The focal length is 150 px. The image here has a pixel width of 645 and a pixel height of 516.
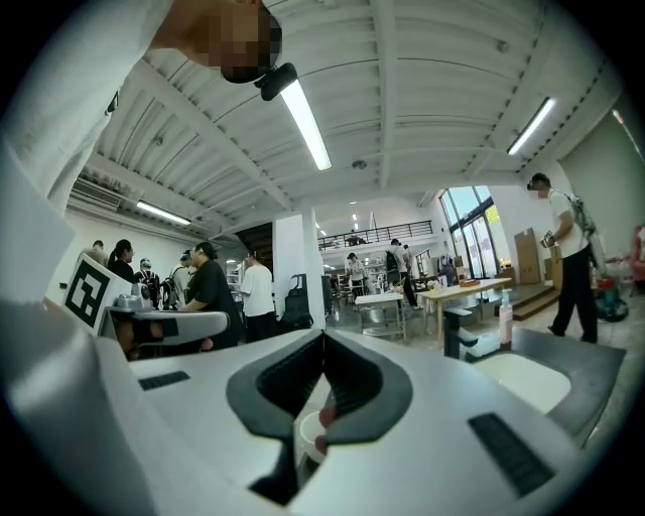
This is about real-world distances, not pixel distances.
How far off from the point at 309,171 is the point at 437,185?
237.9 centimetres

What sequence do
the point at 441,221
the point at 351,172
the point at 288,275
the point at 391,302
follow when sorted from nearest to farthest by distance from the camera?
1. the point at 391,302
2. the point at 351,172
3. the point at 288,275
4. the point at 441,221

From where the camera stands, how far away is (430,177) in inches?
91.95

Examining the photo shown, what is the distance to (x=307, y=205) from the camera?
287.5cm

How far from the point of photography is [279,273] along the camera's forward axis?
9.808 feet

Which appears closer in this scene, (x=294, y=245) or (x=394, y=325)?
(x=394, y=325)

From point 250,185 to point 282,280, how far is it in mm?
1890

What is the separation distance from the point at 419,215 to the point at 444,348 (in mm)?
4581

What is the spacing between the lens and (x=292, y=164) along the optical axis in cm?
202.2

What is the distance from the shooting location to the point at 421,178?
2.378 metres

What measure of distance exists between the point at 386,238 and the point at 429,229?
137.6 cm

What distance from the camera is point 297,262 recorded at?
329.0 cm

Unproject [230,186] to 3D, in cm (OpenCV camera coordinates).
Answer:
(-162.8, -123.0, 224.1)

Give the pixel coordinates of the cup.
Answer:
(304,436)

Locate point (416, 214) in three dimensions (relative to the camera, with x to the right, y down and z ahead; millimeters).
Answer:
(2738, -1283, 3958)

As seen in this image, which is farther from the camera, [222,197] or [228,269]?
[228,269]

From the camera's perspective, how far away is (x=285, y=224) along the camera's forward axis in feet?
10.892

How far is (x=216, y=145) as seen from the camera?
4.283ft
